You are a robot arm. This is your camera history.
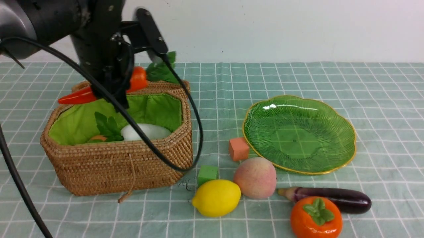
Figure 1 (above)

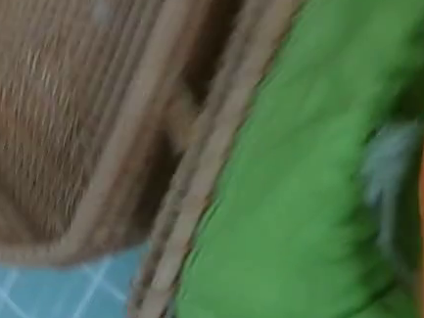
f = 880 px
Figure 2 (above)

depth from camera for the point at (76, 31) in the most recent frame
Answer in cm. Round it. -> 33 cm.
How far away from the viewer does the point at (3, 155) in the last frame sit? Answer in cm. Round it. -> 35 cm.
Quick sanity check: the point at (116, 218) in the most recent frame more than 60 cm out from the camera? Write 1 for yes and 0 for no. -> 0
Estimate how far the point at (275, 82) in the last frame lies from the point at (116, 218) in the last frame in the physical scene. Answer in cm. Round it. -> 8 cm.
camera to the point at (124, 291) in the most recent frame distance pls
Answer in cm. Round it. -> 39 cm.
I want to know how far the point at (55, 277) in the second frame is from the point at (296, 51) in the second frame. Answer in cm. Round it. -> 22 cm.
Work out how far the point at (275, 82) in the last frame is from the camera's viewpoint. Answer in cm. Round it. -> 22 cm.
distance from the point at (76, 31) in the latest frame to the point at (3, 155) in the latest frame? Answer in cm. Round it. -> 6 cm.
